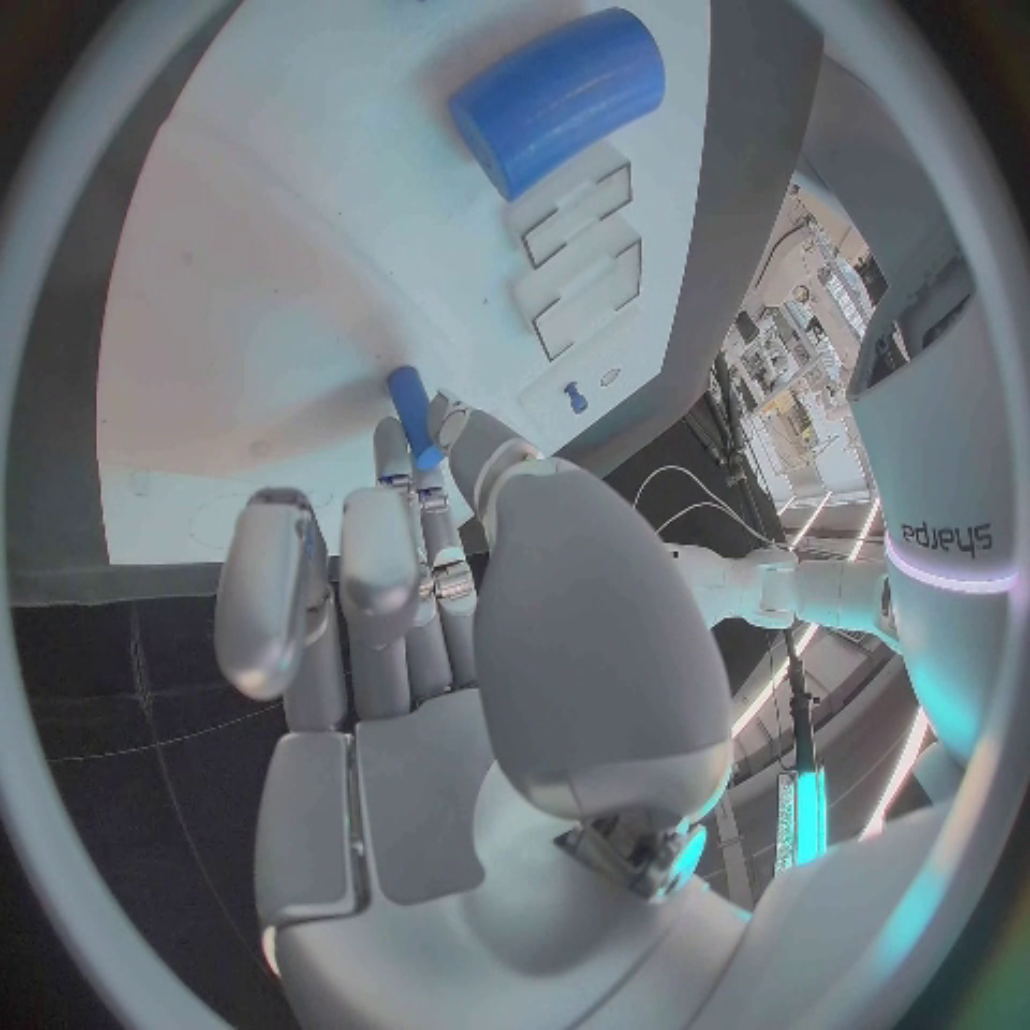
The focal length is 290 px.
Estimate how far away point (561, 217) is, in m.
0.099
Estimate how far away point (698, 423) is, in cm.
69.0
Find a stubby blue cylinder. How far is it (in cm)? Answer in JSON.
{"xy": [406, 385], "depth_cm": 13.2}
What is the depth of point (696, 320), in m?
0.257
